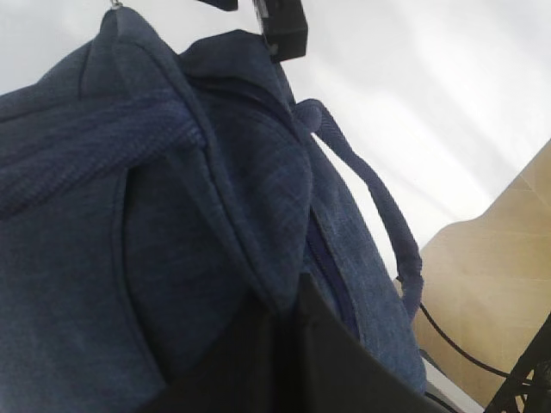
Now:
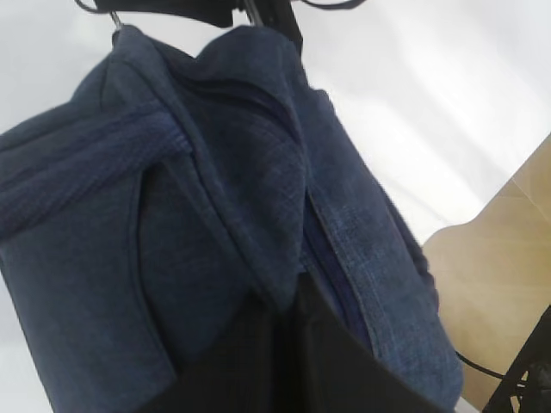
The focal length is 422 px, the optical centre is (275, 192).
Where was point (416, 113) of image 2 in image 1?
[424, 105]
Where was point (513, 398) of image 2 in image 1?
[518, 398]
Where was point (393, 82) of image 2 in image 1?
[401, 72]
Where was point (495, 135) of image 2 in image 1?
[505, 129]
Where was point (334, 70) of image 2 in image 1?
[340, 60]
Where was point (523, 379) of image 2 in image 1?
[529, 378]
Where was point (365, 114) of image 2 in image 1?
[371, 107]
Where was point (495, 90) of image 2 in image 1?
[506, 82]
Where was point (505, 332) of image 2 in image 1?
[507, 325]
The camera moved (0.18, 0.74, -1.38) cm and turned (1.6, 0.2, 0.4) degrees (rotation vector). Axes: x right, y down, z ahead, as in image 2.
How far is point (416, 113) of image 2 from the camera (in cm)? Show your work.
Same point in image 1: (424, 105)
Lens distortion: small
Corrected for the turn = (424, 105) rotated by (-1.6, -0.2, -0.4) degrees = (421, 116)
Parallax in x = 421 - 416 = 5 px, too small to triangulate
Depth: about 53.6 cm
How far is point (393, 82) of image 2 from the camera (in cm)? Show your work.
Same point in image 1: (401, 72)
Lens distortion: small
Corrected for the turn = (401, 72) rotated by (-1.6, -0.2, -0.4) degrees = (398, 84)
Parallax in x = 398 - 393 = 5 px, too small to triangulate
Depth: about 53.9 cm
